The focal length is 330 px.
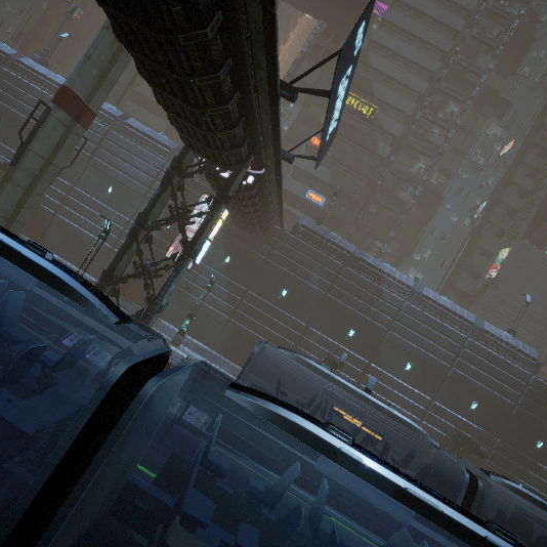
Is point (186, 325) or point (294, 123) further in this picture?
point (294, 123)

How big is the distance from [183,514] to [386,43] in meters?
49.4

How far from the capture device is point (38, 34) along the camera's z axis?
5023 centimetres

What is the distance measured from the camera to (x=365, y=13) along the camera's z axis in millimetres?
9093

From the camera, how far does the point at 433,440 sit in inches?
426

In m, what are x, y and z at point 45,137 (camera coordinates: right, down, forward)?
(-11.26, -6.68, 16.69)

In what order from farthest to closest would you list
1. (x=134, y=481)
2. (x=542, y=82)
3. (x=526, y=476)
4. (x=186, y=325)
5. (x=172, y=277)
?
1. (x=542, y=82)
2. (x=526, y=476)
3. (x=186, y=325)
4. (x=172, y=277)
5. (x=134, y=481)

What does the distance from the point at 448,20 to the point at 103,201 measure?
146ft

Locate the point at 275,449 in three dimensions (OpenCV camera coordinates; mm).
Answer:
(66, 6370, 11639)

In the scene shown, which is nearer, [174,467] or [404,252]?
[174,467]

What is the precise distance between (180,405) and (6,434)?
7.90 m

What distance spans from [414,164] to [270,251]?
995 inches

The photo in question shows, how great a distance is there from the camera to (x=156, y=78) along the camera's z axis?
9.70 metres

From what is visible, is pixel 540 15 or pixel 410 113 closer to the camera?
pixel 410 113

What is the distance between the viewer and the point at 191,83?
9094mm

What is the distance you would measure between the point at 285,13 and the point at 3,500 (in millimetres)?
67822

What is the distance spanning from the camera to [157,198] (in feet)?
50.1

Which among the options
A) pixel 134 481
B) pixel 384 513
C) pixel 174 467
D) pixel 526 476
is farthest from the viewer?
pixel 526 476

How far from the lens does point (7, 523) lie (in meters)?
3.66

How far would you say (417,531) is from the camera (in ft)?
34.9

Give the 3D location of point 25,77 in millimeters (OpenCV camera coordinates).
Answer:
(-22858, -18018, 31343)

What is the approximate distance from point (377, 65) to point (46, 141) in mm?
37722

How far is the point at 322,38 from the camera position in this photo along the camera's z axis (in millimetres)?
41902
